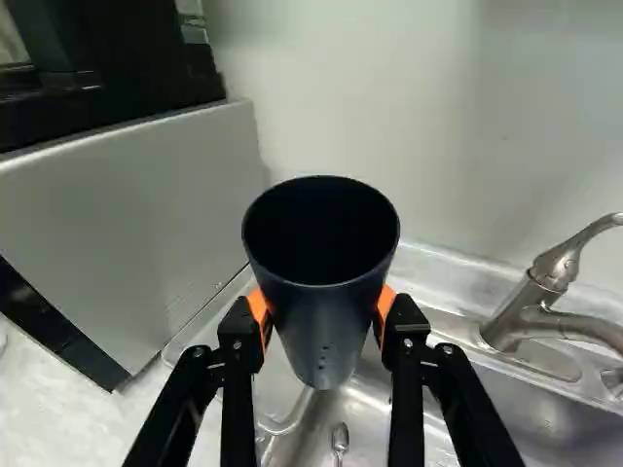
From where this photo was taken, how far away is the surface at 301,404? 30.6 centimeters
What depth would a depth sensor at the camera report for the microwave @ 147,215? 27.6 centimeters
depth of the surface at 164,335 34.7 centimeters
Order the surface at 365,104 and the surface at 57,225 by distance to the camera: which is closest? the surface at 57,225
